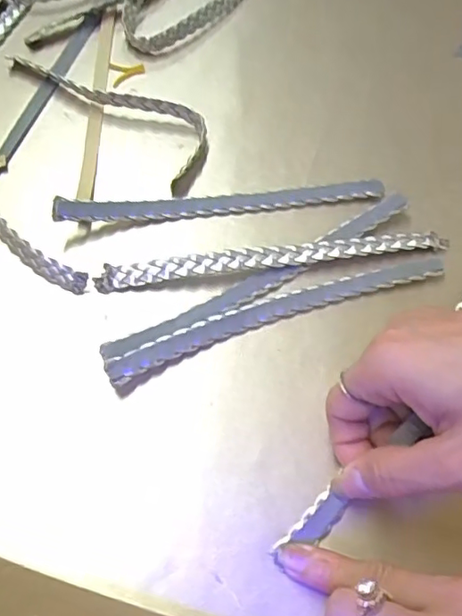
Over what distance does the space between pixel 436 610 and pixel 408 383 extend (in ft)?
0.258

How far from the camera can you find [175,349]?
0.938ft

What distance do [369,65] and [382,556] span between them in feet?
1.053

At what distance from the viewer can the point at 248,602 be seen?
24.1cm

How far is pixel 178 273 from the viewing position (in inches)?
11.92

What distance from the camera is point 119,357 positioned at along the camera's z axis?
0.277 m

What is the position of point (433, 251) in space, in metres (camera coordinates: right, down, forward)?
(0.115, -0.032, 0.329)

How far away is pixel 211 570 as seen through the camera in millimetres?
246

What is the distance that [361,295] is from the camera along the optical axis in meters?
0.314

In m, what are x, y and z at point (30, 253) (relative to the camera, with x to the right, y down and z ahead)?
(-0.105, -0.028, 0.300)

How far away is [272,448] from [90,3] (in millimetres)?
334

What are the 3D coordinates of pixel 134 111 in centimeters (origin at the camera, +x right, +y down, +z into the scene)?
(-6.0, -12.1, 35.5)

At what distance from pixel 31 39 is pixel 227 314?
0.777 ft

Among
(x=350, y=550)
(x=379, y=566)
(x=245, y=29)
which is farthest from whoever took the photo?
(x=245, y=29)

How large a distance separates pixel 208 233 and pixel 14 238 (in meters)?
0.106

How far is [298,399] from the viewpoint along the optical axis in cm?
28.5

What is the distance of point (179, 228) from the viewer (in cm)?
33.1

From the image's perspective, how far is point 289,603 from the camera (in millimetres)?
243

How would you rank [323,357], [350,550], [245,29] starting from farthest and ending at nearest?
[245,29] > [323,357] > [350,550]

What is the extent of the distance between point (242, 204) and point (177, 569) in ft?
0.636

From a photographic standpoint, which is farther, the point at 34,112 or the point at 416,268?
the point at 34,112

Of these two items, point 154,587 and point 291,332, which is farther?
point 291,332
